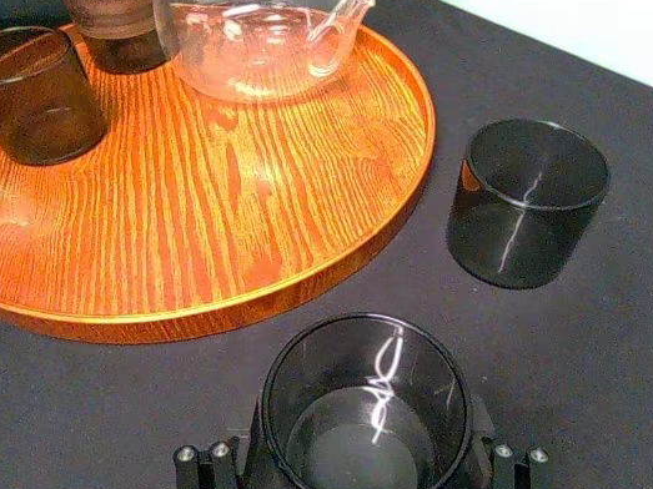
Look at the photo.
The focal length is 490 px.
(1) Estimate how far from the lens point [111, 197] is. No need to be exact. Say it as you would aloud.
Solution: Two hundred ninety-five millimetres
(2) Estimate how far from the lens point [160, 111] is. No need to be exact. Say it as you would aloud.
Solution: Three hundred fifty-four millimetres
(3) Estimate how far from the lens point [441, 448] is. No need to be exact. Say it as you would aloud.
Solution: One hundred seventy-three millimetres
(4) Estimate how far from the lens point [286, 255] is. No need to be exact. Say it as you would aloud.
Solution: Two hundred sixty-two millimetres
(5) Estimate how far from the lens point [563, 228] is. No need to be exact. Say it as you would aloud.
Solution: Two hundred sixteen millimetres
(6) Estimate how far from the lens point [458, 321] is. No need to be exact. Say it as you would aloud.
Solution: Two hundred thirty-six millimetres
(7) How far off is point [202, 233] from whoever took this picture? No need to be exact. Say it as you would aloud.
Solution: Two hundred seventy-four millimetres
